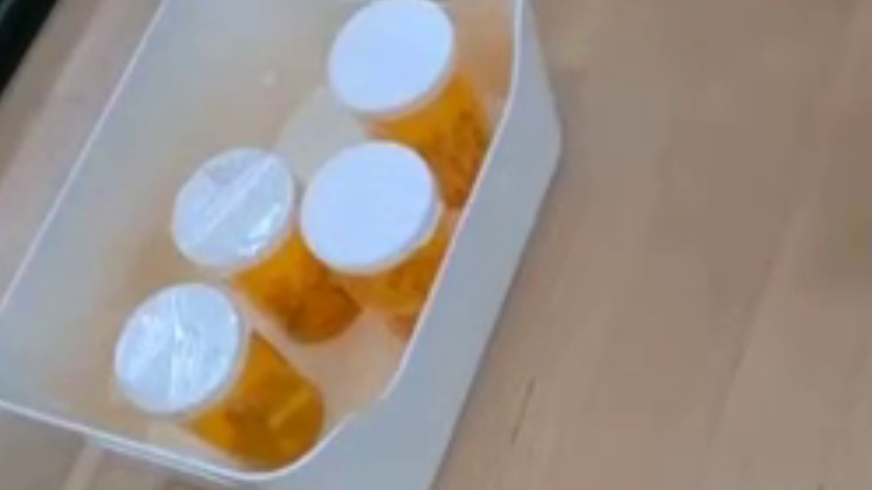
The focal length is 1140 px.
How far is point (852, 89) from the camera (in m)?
0.410
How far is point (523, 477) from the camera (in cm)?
38.8
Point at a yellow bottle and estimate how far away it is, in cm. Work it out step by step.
Location: (400, 85)
Opposite edges: (353, 17), (484, 148)
Size in pixels = √((484 - 353)² + (148 - 17)²) = 185 px
True size ≈ 6.3 cm
Distance from the camera = focal length · true size / size in pixels = 1140 · 6.3 / 185 = 38.8 cm
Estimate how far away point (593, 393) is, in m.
0.392
